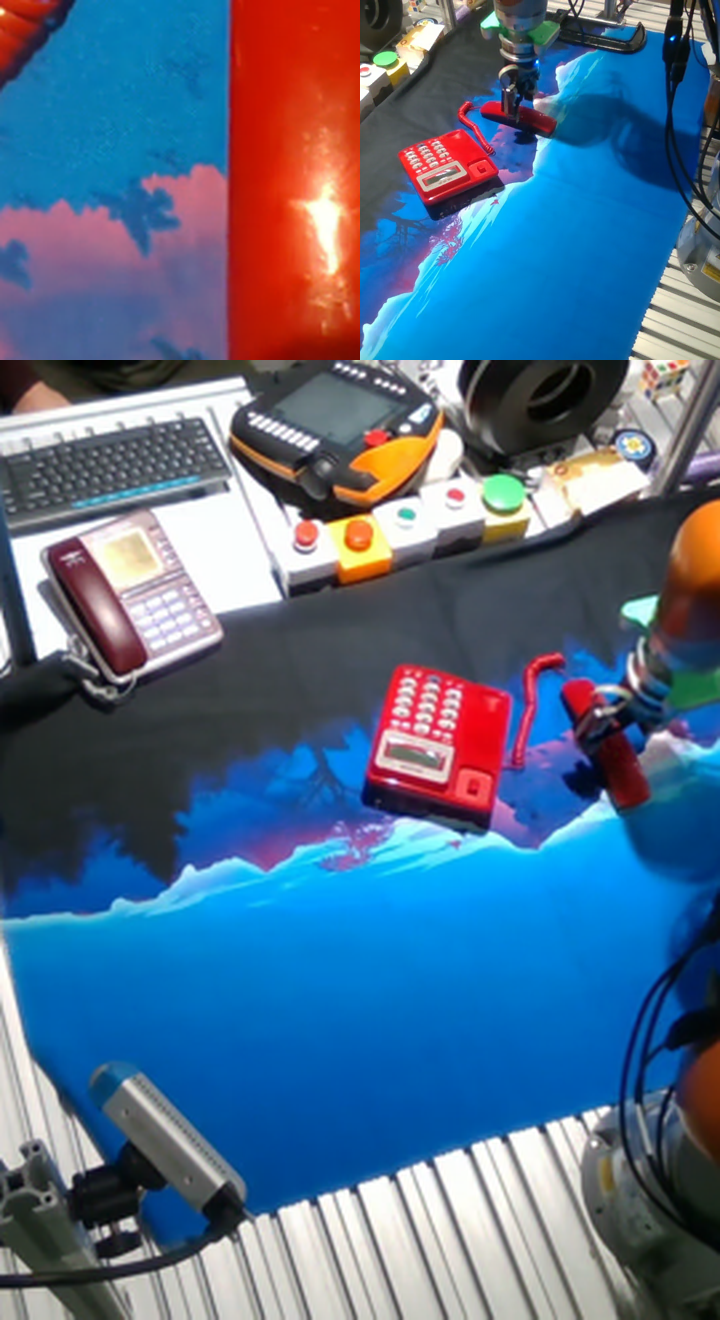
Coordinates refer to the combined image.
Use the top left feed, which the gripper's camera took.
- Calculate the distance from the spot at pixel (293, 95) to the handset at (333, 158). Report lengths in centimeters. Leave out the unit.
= 1.5
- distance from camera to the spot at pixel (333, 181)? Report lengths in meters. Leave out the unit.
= 0.203
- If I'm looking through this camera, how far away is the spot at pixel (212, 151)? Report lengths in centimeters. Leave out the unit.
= 24.3
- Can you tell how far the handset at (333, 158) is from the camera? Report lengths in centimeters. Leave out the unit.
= 20.4
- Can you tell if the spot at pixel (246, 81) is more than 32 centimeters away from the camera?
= No.
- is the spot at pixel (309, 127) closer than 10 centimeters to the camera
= No.
